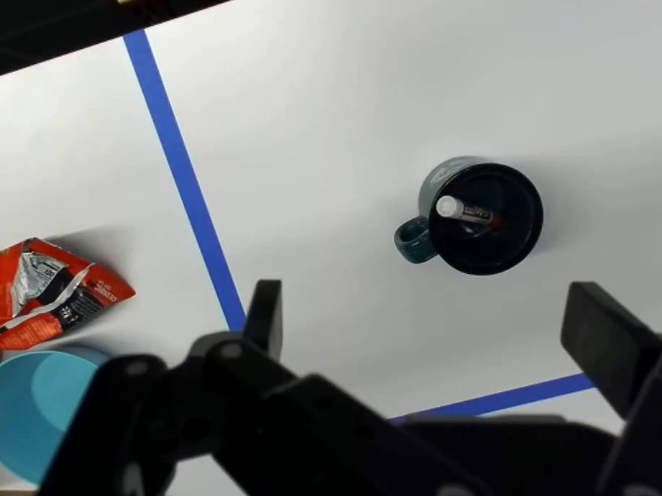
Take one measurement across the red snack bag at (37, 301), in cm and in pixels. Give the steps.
True size ≈ 10.2 cm
Endpoints: (13, 246), (53, 336)
Size in pixels = √((53 − 13)² + (336 − 246)²) = 98 px
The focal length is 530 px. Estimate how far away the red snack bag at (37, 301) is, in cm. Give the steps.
Depth = focal length × true size ÷ size in pixels = 530 × 10.2 ÷ 98 = 55.2 cm
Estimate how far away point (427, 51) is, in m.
0.520
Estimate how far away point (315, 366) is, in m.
0.627
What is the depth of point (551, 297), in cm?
59.3
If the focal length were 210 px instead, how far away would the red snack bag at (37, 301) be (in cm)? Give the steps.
Depth = focal length × true size ÷ size in pixels = 210 × 10.2 ÷ 98 = 21.9 cm
